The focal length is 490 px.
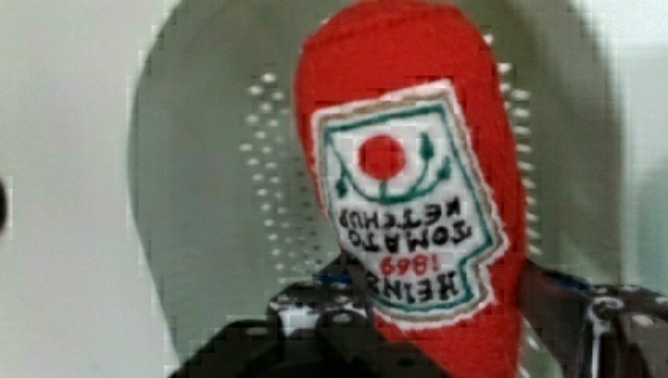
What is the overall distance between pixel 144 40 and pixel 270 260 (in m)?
0.109

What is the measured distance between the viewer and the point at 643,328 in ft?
0.353

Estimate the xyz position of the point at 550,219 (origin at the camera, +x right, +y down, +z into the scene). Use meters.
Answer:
(0.099, 0.017, 0.232)

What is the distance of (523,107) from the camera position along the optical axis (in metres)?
0.228

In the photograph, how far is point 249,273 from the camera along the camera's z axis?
0.224 m

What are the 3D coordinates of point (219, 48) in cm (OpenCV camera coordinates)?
(-5.3, -5.9, 21.2)

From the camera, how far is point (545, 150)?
22.9cm

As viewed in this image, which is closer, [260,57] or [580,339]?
[580,339]

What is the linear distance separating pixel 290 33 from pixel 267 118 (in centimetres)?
3.9

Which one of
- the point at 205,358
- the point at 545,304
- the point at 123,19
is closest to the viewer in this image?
the point at 205,358

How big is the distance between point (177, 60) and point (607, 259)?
214 millimetres

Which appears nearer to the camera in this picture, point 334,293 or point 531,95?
point 334,293

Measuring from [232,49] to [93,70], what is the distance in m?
0.057

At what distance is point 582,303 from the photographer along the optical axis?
12.5 centimetres

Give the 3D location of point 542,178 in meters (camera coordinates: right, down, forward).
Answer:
(0.095, -0.002, 0.231)

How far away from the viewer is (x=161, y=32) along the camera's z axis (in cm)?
20.4

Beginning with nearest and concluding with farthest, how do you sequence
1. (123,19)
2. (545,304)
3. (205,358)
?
(205,358) → (545,304) → (123,19)

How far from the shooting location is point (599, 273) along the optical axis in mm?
230

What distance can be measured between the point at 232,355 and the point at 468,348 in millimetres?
85

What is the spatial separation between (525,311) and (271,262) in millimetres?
114

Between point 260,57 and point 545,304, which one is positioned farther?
point 260,57

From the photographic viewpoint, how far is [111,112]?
0.664 feet

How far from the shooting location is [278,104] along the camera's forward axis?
221 mm
